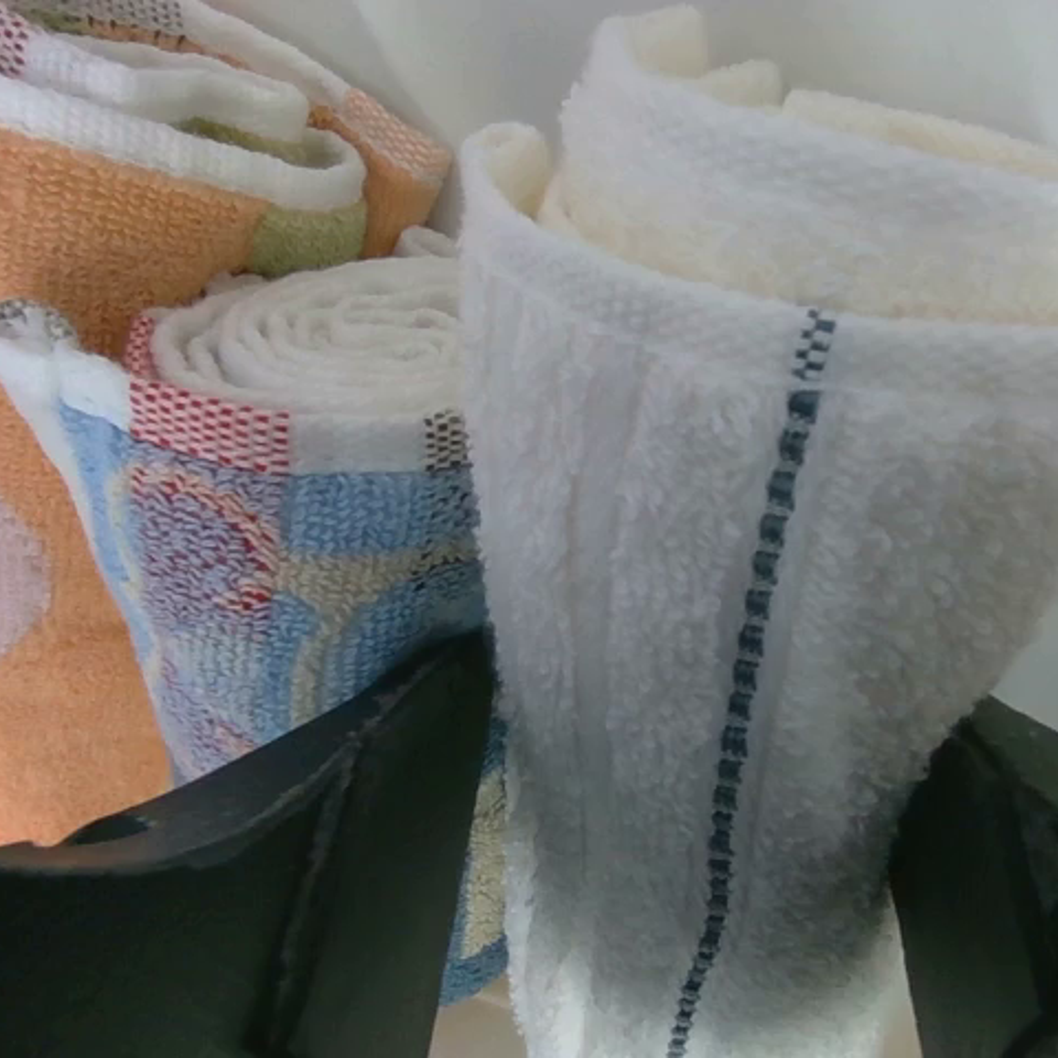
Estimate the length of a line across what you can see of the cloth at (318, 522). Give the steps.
Actual size ≈ 4.7 cm
Edge pixels: (212, 295), (387, 668)
Apparent size = √((387 - 212)² + (668 - 295)²) = 412 px
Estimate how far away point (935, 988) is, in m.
0.108
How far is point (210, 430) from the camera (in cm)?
9.3
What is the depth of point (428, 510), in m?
0.103
